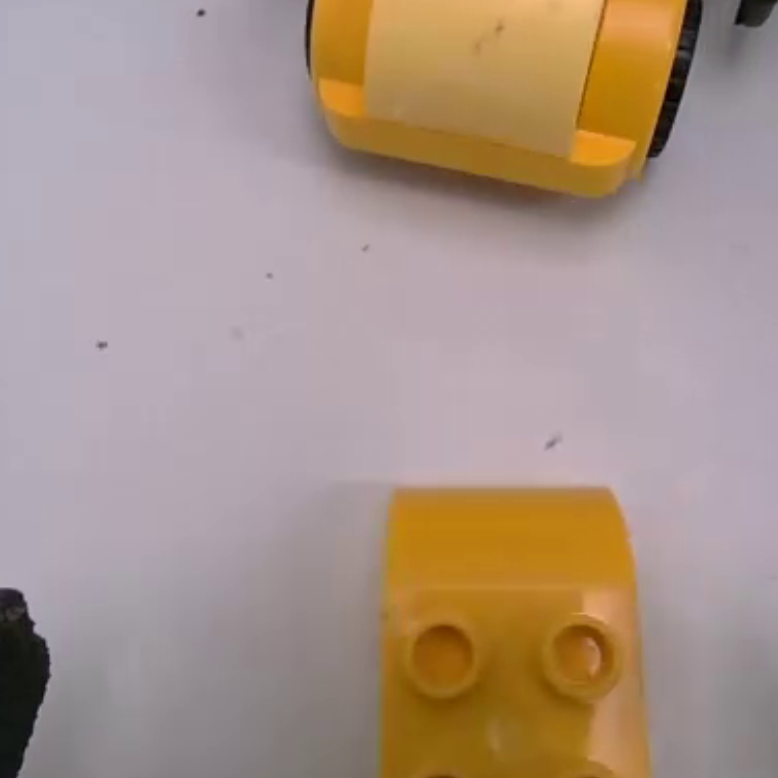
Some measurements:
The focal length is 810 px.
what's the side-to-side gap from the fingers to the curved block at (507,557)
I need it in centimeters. right: 1.0 centimetres
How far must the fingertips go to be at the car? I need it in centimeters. approximately 8.3 centimetres
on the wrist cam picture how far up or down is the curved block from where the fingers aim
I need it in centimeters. up: 0.4 centimetres
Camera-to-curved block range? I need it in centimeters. approximately 10.2 centimetres
